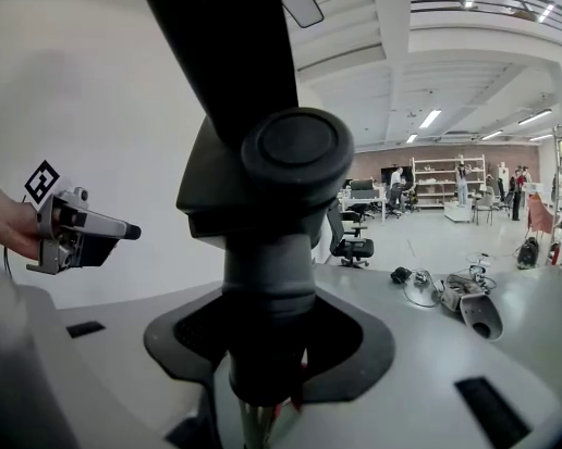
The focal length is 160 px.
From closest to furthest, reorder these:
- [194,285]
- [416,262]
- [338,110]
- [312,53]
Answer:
[194,285] → [312,53] → [416,262] → [338,110]

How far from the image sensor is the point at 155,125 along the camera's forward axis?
0.54 meters

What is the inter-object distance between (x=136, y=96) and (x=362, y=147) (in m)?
7.09

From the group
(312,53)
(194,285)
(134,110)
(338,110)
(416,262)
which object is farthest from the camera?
(338,110)

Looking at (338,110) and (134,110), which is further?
(338,110)

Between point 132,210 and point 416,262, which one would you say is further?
point 416,262

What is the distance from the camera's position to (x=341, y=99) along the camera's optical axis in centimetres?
251.0

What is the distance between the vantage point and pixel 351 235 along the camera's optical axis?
256.9cm

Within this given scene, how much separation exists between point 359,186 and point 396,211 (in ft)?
6.21

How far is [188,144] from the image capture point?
692mm

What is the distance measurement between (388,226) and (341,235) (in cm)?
274.7

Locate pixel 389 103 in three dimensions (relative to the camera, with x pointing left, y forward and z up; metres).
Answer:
(-2.287, 2.504, 2.401)

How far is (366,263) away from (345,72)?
269.2cm

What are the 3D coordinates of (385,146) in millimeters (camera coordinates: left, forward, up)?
(-4036, 5291, 2880)

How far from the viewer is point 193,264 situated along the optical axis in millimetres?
783

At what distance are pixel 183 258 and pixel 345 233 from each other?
2347 mm

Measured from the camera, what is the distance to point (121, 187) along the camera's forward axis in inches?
18.52

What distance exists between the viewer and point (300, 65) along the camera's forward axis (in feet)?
5.04

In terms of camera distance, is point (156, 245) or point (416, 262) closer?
point (156, 245)

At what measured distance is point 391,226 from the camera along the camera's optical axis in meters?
4.09

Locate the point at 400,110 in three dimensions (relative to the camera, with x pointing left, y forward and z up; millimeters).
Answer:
(-2646, 2616, 2378)

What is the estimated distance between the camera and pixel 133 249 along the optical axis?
53.3cm

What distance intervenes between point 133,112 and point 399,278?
7.640ft
